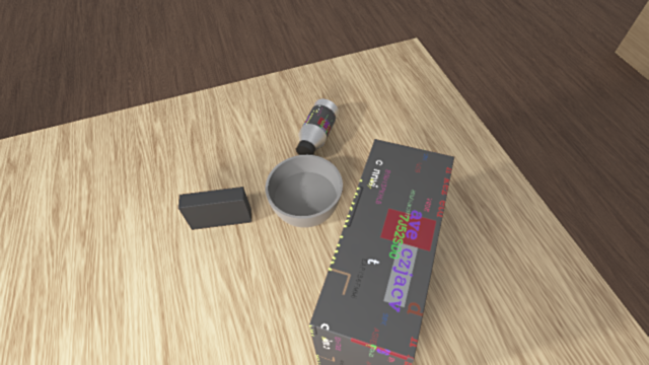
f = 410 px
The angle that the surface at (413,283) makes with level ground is 0°.
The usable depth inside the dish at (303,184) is 1.3 inches.
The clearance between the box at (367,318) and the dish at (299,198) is 1.6 inches.
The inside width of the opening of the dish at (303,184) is 4.2 inches.
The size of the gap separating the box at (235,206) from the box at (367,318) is 6.3 inches.
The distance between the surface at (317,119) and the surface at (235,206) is 7.9 inches.
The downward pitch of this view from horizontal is 55°.
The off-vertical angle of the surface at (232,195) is 89°.
